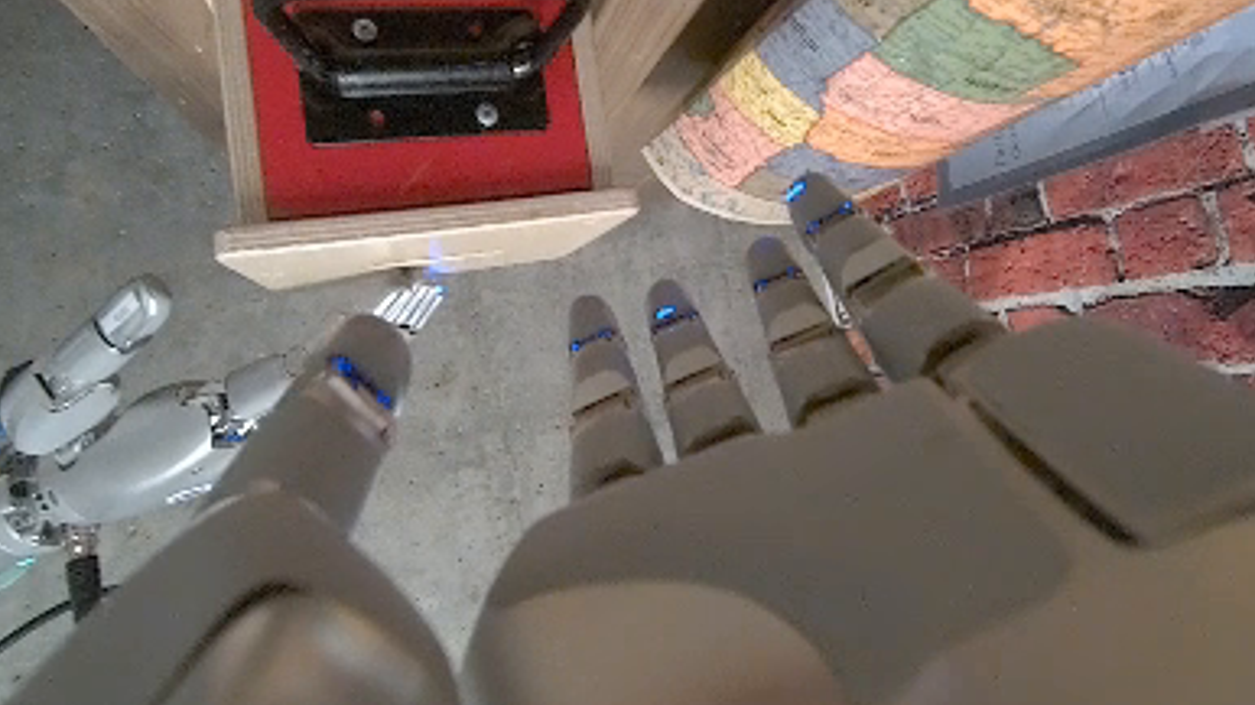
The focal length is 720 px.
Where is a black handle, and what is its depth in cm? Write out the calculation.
Location: (369, 73)
Opposite edges: (271, 34), (570, 34)
Size in the image = 570 − 271 = 299 px
Real size ≈ 9.8 cm
Distance = focal length × real size / size in the image = 720 × 9.8 / 299 = 23.6 cm
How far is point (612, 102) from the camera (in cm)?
53.4
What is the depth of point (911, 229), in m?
0.971
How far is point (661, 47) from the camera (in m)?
0.441
